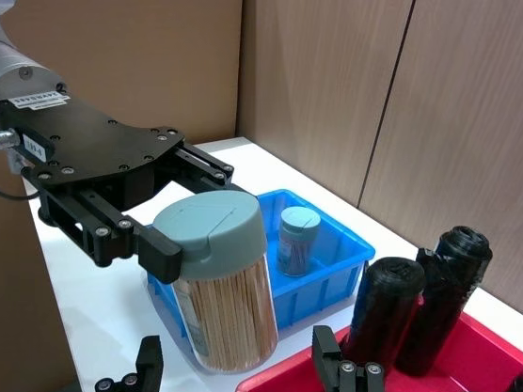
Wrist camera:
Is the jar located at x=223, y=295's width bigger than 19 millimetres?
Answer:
yep
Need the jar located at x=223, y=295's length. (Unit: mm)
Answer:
approx. 89 millimetres
